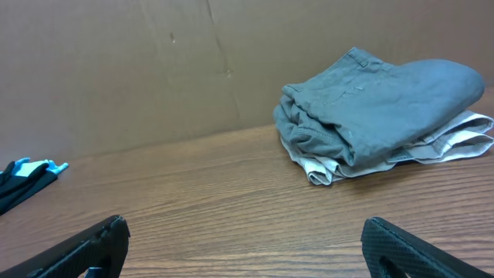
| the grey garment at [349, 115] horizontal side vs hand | Right. |
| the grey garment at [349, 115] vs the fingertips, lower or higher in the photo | Higher. |
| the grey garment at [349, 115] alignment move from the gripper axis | Right 154 mm, then down 53 mm. |
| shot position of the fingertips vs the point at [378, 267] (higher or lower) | Higher. |
